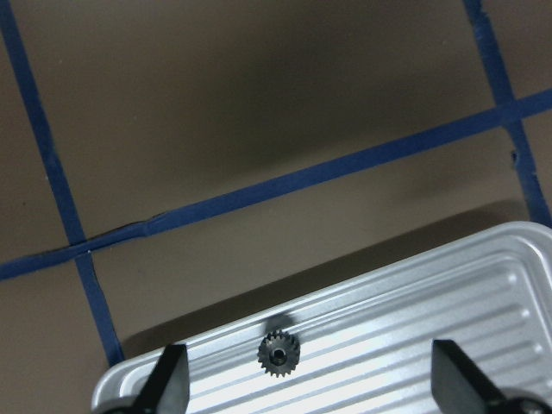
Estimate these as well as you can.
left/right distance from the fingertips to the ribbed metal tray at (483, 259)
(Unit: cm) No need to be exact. 9 centimeters right
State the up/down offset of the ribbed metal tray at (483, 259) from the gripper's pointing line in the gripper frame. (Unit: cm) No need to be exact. 3 centimeters up
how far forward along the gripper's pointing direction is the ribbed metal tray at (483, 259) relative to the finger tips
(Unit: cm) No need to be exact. about 4 centimeters
